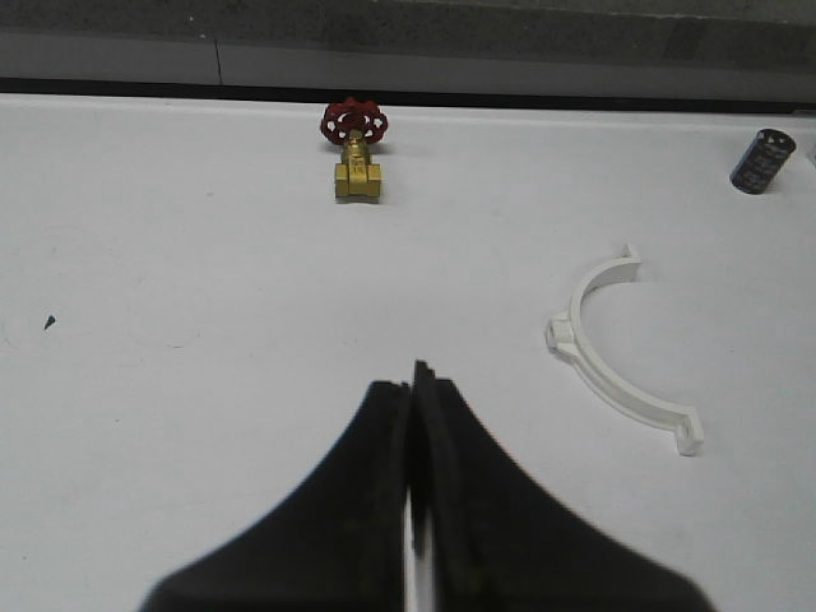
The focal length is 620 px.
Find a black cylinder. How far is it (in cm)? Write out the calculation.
Position in the image: (772, 147)
Edges: (747, 150), (777, 172)
Size in the image = √((777 - 747)² + (172 - 150)²) = 37 px
True size ≈ 2.8 cm
Distance from the camera = focal length × true size / size in the image = 620 × 2.8 / 37 = 46.9 cm
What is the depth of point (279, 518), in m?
0.071
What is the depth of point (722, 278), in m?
0.451
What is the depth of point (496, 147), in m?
0.526
